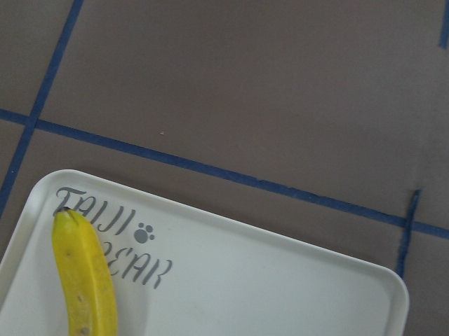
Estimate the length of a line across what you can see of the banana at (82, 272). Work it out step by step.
Physical size ≈ 4.0 cm
Edge pixels: (59, 277), (107, 268)
Apparent size = √((107 - 59)² + (277 - 268)²) = 49 px
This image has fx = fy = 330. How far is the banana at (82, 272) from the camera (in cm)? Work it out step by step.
Depth = focal length × physical size / apparent size = 330 × 4.0 / 49 = 26.9 cm
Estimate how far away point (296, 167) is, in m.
0.340
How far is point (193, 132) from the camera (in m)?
0.337
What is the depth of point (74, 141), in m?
0.326
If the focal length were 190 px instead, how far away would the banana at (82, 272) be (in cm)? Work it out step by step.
Depth = focal length × physical size / apparent size = 190 × 4.0 / 49 = 15.5 cm
